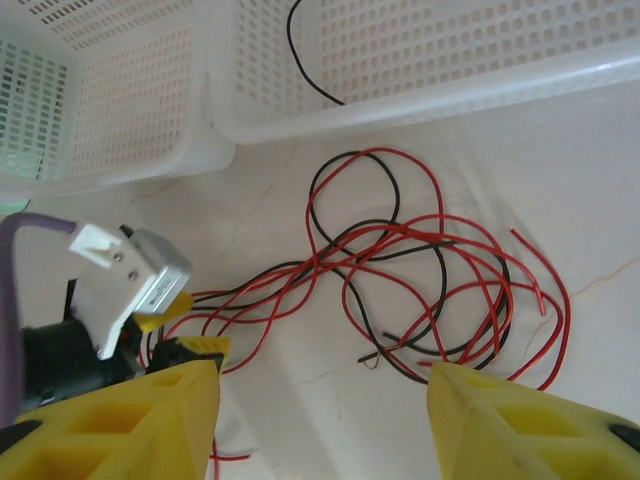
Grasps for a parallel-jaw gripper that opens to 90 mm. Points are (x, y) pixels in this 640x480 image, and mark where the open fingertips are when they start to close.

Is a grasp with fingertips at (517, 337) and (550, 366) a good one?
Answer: Yes

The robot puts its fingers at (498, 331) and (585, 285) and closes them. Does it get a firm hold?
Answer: No

